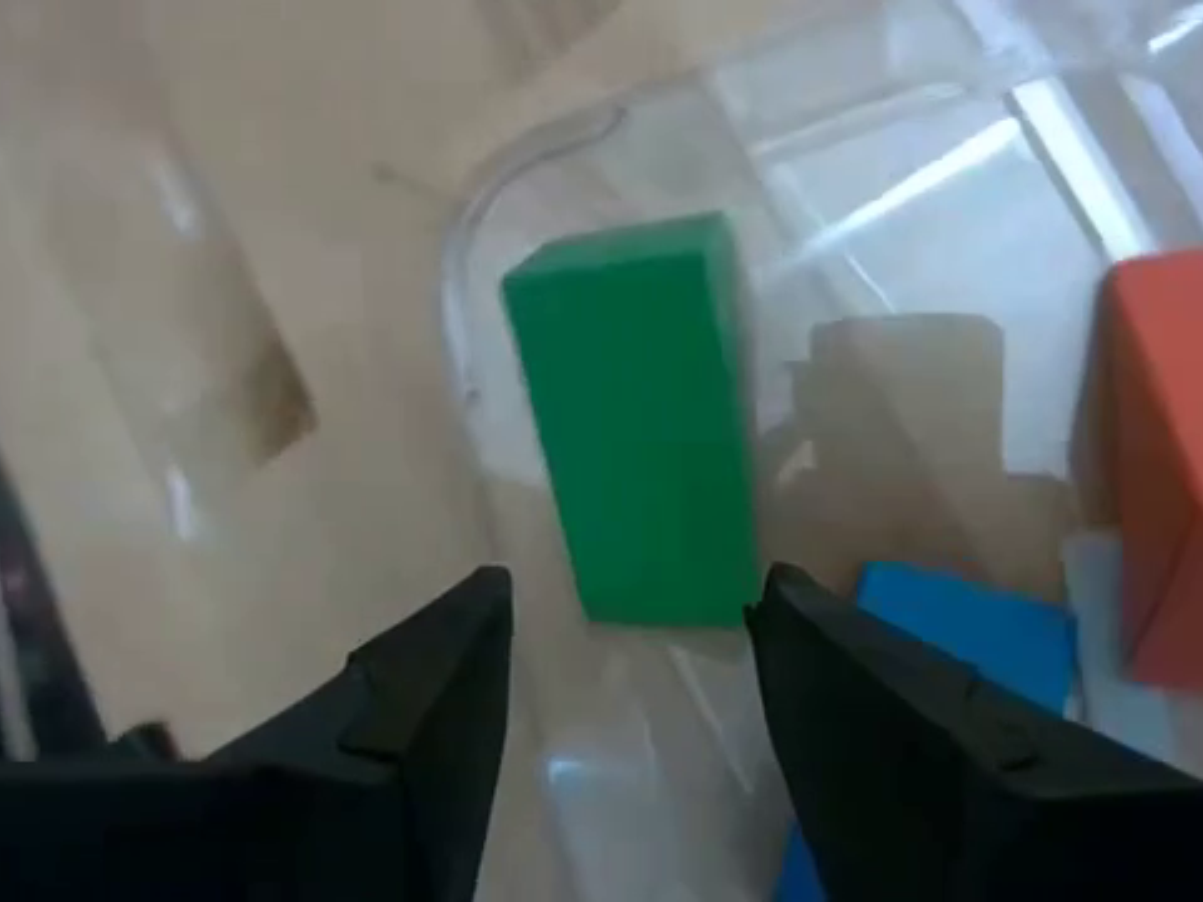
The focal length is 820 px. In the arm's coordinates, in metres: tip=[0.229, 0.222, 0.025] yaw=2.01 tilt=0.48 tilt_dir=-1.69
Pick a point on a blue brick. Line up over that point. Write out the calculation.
Blue brick: at (973, 637)
Where the gripper would land: (678, 567)
Offset right in the picture ~ 0.040 m
Offset up in the picture ~ -0.008 m
Picture right, in the arm's axes = (cos(yaw), sin(yaw)) = (cos(2.01), sin(2.01)) = (-0.425, 0.905)
Picture up, in the arm's axes = (-sin(yaw), cos(yaw)) = (-0.905, -0.425)
Move = offset right * picture right + offset up * picture up = 0.040 * (-0.425, 0.905) + (-0.008) * (-0.905, -0.425) = (-0.010, 0.040) m
New position = tip + move = (0.229, 0.222) + (-0.010, 0.040) = (0.219, 0.262) m
Length of the move = sqrt((-0.010)**2 + 0.040**2) = 0.041 m
Lined up before moving (within 0.02 m)? 0.041 >= 0.02, so no
